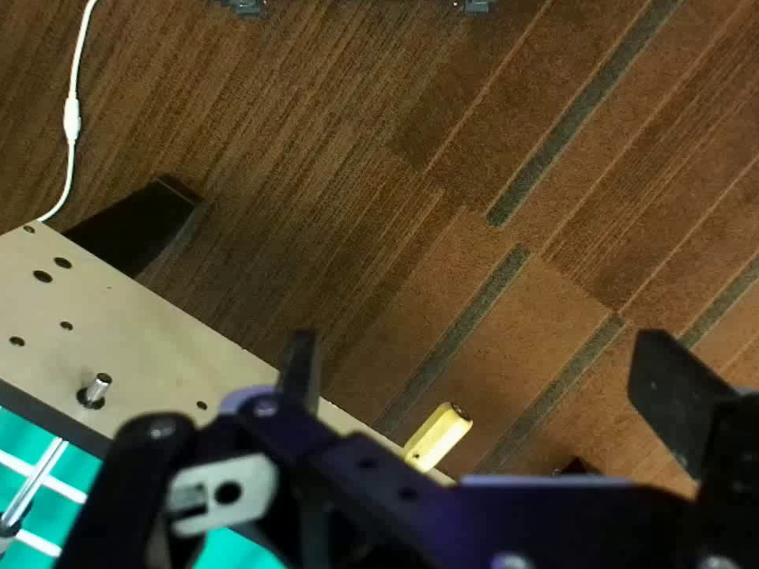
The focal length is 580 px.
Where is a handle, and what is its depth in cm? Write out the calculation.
Pixel: (438, 436)
Endpoints: (422, 424), (450, 450)
Span in pixels = √((450 - 422)² + (450 - 424)²) = 38 px
Real span ≈ 3.9 cm
Distance from the camera = focal length × real span / span in pixels = 580 × 3.9 / 38 = 59.5 cm
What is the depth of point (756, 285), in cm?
132.8
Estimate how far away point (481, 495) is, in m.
0.087
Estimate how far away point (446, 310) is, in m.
1.339
